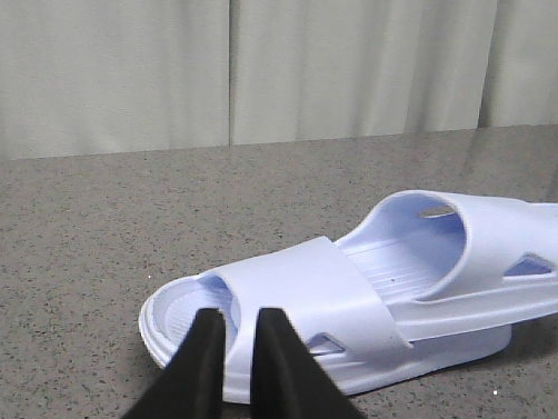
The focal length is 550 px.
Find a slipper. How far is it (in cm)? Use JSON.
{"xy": [422, 290], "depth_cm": 29.1}
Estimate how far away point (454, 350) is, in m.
0.319
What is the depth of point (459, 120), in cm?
79.3
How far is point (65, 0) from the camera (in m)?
0.534
